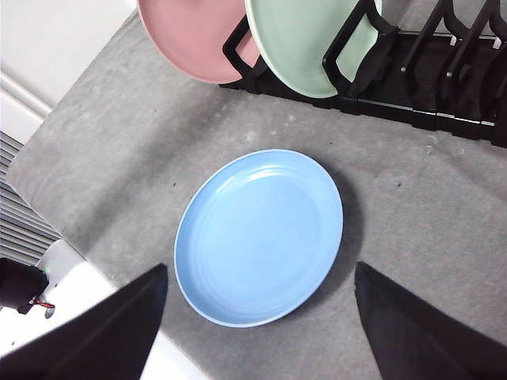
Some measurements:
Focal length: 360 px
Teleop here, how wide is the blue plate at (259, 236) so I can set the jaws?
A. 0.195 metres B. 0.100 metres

A

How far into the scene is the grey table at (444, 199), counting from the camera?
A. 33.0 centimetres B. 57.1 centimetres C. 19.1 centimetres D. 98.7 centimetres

A

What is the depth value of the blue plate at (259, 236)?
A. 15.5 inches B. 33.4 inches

A

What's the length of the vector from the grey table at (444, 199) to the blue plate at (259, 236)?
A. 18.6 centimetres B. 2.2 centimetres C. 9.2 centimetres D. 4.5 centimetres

A

